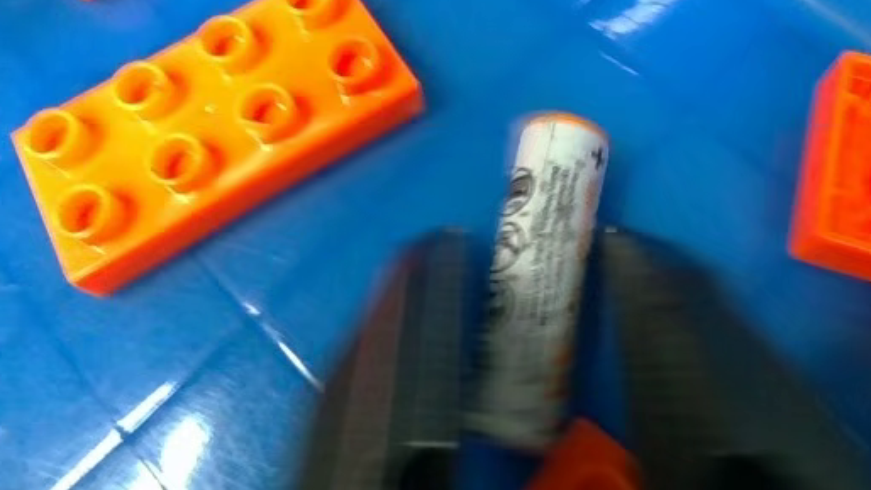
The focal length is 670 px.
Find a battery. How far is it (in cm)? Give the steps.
Position in the image: (543, 256)
Edges: (509, 446), (566, 114)
Span in pixels = sqrt((566 - 509)^2 + (446 - 114)^2) = 337 px
Real span: about 4.9 cm
Depth = focal length * real span / span in pixels = 670 * 4.9 / 337 = 9.7 cm
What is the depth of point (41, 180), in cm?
10.7
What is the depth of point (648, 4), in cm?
12.1
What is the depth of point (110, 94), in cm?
10.7
